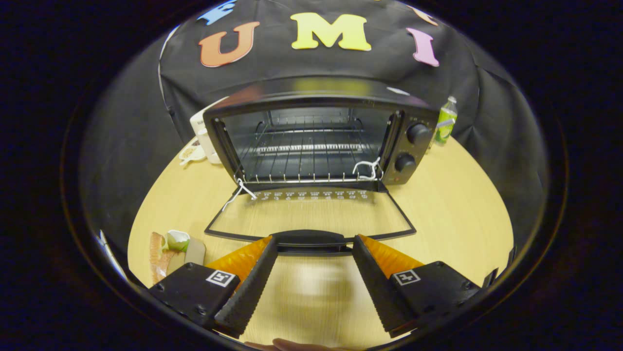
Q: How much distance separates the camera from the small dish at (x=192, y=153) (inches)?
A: About 16.2 inches
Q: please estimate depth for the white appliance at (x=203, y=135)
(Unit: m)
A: About 0.291 metres
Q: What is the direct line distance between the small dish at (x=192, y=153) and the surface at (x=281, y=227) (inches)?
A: About 17.3 inches
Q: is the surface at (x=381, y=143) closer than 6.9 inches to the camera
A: No
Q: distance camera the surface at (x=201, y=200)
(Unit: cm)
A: About 29.0 centimetres
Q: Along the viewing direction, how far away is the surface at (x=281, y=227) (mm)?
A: About 246 millimetres
